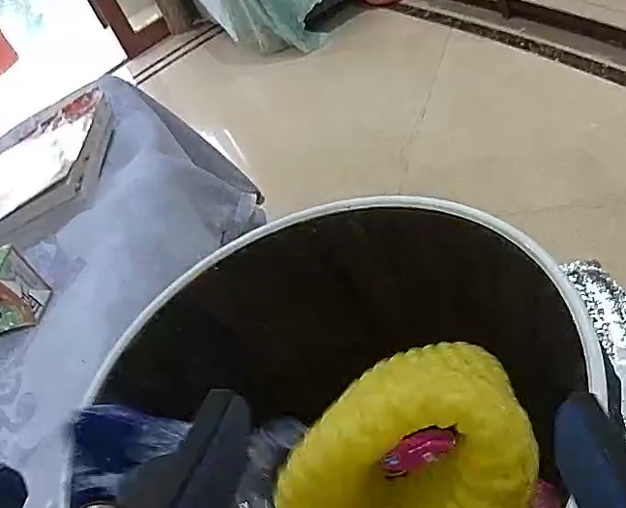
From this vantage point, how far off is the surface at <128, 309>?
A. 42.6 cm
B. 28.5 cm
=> B
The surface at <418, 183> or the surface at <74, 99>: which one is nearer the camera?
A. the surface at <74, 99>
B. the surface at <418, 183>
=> A
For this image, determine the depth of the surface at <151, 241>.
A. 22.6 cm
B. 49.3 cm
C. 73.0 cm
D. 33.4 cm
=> D
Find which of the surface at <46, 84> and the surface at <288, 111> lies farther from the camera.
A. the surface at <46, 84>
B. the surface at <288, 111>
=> A
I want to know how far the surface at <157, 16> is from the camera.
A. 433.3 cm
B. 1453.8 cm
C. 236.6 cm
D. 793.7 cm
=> C
